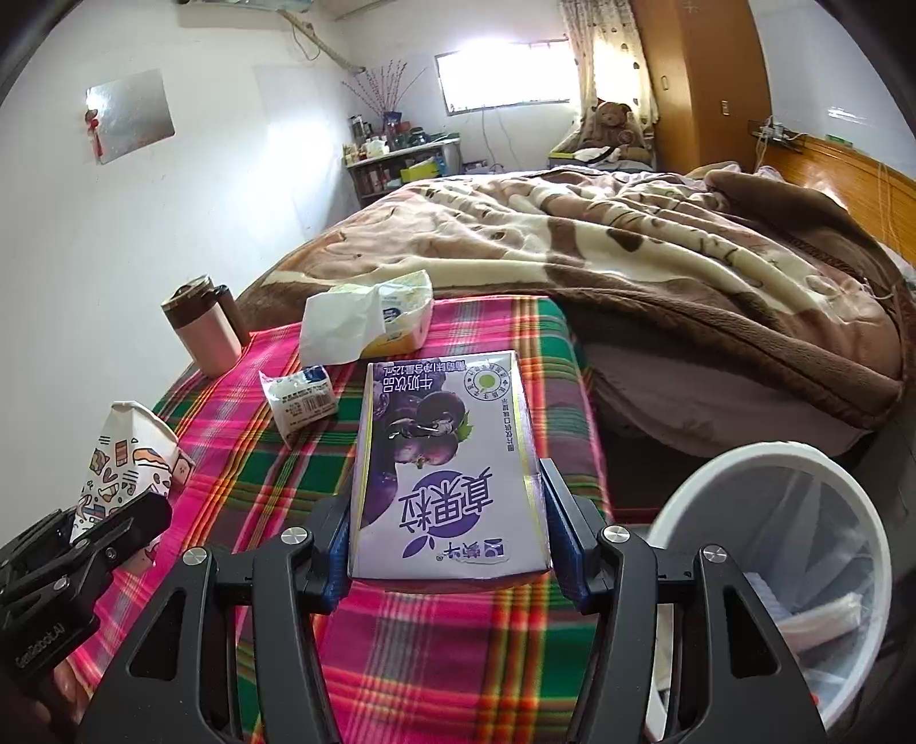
Q: Splitting the image down the middle and listing items per half, on which half's list, right or left, does the white bin seen at 730,499 not appear?
A: left
Q: If the white bin seen at 730,499 gets towed away from the middle of the image, which side goes last, left or right?
A: left
